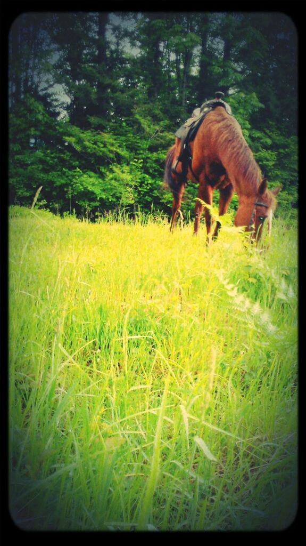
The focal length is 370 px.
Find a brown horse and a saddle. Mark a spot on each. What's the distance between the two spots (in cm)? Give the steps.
Brown horse: at (222, 175), depth ≈ 419.7 cm
Saddle: at (192, 131), depth ≈ 408.1 cm
Offset in the image plane ≈ 56.6 cm
Depth offset = 419.7 - 408.1 = 11.6 cm
Straight-line distance = sqrt(offset in the image plane^2 + depth offset^2) = sqrt(56.6^2 + 11.6^2) = 57.8 cm
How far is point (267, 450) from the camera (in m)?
2.905
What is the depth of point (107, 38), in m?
3.247
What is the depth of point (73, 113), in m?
3.498
